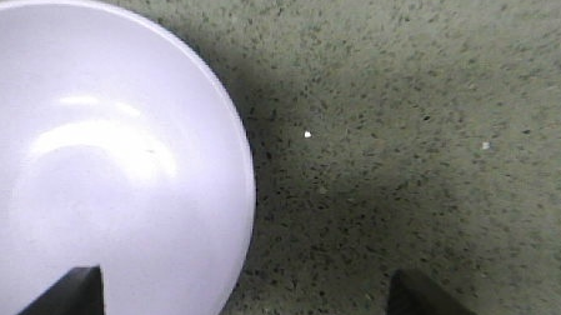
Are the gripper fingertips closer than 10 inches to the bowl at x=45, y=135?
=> Yes
